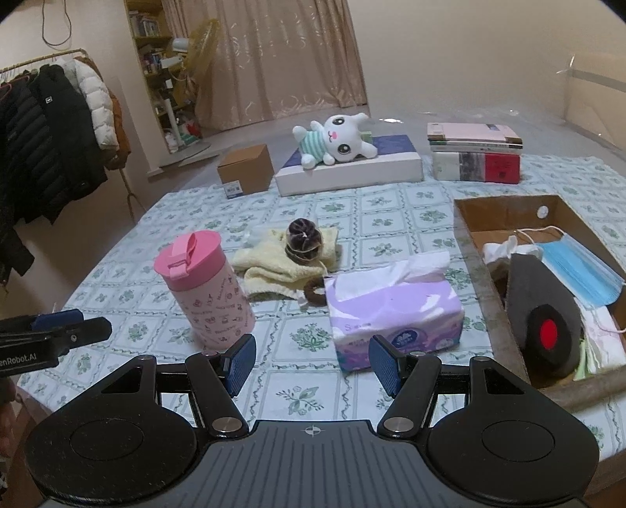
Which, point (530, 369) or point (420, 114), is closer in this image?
point (530, 369)

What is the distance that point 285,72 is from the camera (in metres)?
1.848

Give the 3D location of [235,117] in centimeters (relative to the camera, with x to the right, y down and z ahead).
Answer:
(-62.6, -126.5, 212.6)

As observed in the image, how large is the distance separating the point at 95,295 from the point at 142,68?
1904 millimetres

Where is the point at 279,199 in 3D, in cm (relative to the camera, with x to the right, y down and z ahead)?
(-8.1, -18.0, 72.2)

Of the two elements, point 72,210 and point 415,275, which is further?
point 72,210

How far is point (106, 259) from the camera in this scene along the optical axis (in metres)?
0.675

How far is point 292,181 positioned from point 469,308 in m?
0.517

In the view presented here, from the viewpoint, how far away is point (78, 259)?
122.5 centimetres

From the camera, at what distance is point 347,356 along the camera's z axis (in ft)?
0.922

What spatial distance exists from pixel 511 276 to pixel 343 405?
8.99 inches

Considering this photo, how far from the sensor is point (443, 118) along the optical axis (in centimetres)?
115.2

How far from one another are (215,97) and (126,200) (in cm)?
114.3

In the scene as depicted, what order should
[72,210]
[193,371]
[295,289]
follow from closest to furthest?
[193,371] < [295,289] < [72,210]

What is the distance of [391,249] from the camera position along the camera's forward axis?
1.520 ft

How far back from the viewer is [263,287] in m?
0.431

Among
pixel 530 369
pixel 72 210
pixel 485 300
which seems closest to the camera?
pixel 530 369

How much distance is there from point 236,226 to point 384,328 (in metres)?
0.472

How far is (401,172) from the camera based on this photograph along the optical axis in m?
0.631

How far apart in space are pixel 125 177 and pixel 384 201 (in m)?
1.680

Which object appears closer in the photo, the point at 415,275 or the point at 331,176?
the point at 415,275

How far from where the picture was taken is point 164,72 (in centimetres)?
139.1

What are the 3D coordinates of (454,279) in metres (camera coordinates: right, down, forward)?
(0.199, 0.012, 0.376)
